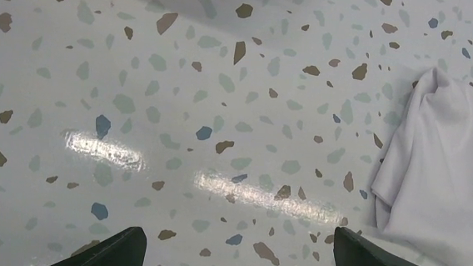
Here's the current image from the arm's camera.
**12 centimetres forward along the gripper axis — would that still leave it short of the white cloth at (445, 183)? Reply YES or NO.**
YES.

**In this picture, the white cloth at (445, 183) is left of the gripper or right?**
Right.

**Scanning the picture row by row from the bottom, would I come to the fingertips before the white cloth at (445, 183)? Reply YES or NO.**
YES.

